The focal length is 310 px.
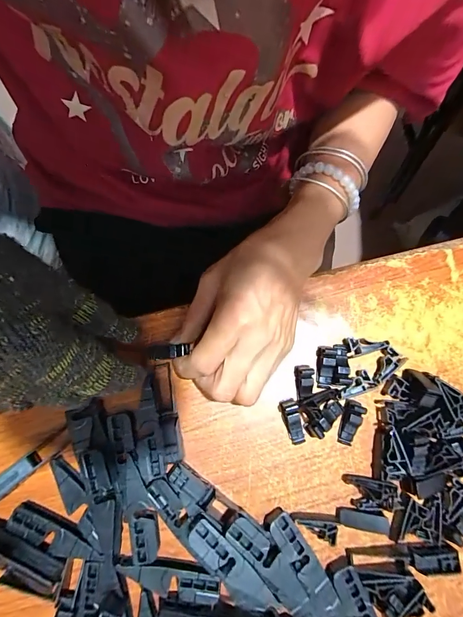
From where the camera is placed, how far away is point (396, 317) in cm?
24.1

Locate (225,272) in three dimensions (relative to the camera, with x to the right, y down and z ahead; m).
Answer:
(-0.004, -0.023, 0.201)

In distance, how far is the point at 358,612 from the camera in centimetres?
19.2

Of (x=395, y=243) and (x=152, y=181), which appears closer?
(x=152, y=181)

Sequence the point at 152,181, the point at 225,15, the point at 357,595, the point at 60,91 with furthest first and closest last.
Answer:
the point at 152,181 > the point at 60,91 > the point at 357,595 > the point at 225,15

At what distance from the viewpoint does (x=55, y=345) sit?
14.7 centimetres

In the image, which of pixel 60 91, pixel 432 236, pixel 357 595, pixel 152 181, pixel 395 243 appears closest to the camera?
pixel 357 595

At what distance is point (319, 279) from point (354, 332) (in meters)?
0.049

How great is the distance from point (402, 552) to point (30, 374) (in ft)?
0.815

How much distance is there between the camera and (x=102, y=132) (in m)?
0.256

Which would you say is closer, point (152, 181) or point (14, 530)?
point (14, 530)

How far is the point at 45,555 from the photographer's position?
0.644 feet

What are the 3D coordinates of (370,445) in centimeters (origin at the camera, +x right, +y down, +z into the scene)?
(9.9, 9.7, 22.2)

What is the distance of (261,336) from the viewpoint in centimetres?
18.9

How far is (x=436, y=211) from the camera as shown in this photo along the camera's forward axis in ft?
2.516

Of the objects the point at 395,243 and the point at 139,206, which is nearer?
the point at 139,206

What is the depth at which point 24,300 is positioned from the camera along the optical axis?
14.7 centimetres

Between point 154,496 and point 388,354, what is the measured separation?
191 mm

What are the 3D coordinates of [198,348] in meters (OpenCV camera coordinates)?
(-0.020, 0.025, 0.192)

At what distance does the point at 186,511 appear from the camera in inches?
7.98

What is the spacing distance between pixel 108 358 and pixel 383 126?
0.281 m

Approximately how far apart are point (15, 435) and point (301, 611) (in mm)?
221

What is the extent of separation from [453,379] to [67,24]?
1.049ft
